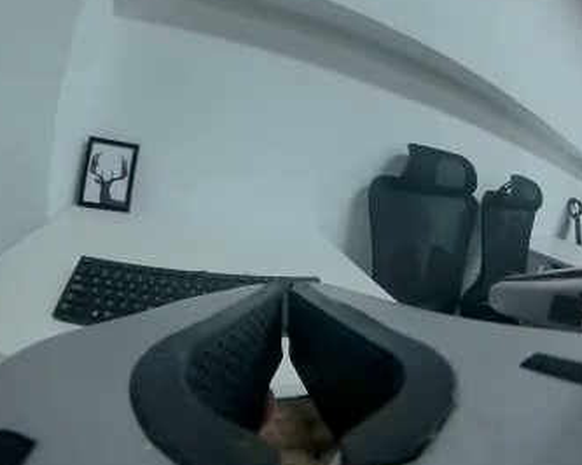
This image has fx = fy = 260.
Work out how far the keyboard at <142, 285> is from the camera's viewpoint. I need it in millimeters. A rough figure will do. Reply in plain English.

The depth of the keyboard at <142, 285> is 405 mm.

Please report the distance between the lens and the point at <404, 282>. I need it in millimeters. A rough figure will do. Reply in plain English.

The camera is separated from the point at <404, 282> by 972 mm.

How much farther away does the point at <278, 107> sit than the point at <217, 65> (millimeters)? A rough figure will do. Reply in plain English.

The depth of the point at <278, 107> exceeds that of the point at <217, 65> by 106 mm.

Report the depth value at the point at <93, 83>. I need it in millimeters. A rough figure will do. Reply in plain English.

The range from the camera to the point at <93, 83> is 545 mm.

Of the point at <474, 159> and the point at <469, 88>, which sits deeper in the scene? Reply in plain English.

In this photo, of the point at <474, 159> and the point at <469, 88>, the more distant one is the point at <474, 159>.

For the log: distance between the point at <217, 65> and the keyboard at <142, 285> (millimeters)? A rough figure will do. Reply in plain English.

The vector from the point at <217, 65> to the keyboard at <142, 285> has a length of 634 mm.

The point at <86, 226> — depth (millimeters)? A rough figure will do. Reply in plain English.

Relative to the camera, the point at <86, 226> sits at a depth of 556 mm.

